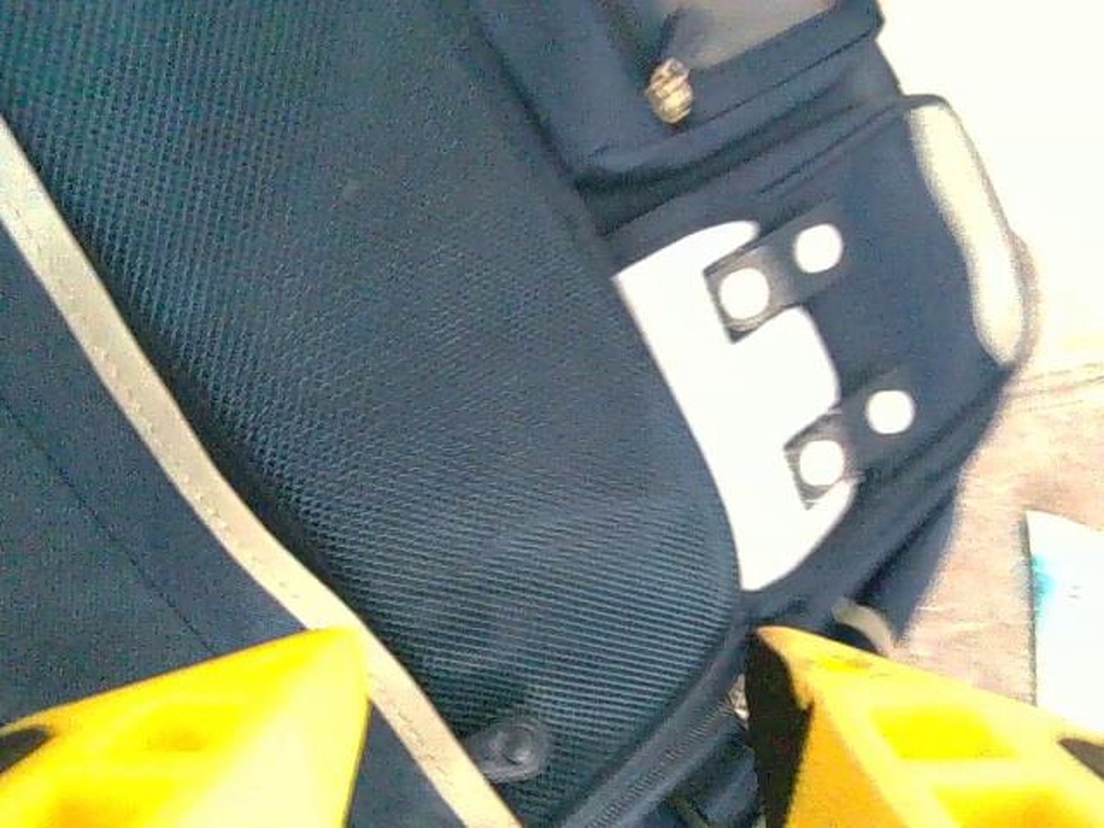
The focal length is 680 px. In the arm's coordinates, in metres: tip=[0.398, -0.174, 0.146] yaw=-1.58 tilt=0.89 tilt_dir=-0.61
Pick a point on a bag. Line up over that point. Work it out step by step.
Bag: at (511, 375)
Where the gripper would land: (377, 637)
Offset right in the image: about 0.025 m
Offset up in the image: about 0.061 m
Image right, in the arm's axes = (cos(yaw), sin(yaw)) = (cos(-1.58), sin(-1.58)) = (-0.009, -1.000)
Image up, in the arm's axes = (-sin(yaw), cos(yaw)) = (1.000, -0.009)
Move = offset right * image right + offset up * image up = 0.025 * (-0.009, -1.000) + 0.061 * (1.000, -0.009) = (0.061, -0.026) m
New position = tip + move = (0.398, -0.174) + (0.061, -0.026) = (0.459, -0.200) m
Distance to move = sqrt(0.061^2 + (-0.026)^2) = 0.066 m
Lined up before moving (within 0.02 m)? 0.066 >= 0.02, so no
